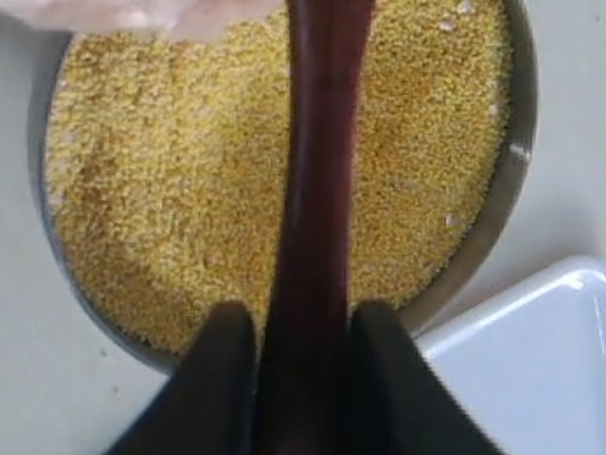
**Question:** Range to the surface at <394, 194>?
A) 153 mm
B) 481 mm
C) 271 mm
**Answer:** C)

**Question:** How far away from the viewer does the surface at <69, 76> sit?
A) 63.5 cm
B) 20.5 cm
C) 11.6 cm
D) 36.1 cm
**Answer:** B)

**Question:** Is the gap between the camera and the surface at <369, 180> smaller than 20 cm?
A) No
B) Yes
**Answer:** A)

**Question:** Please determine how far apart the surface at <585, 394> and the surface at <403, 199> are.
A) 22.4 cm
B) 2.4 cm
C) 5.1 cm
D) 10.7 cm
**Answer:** A)

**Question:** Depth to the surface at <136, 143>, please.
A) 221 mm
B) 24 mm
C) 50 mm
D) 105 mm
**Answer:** A)

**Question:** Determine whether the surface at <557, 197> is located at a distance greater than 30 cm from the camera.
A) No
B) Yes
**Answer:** B)

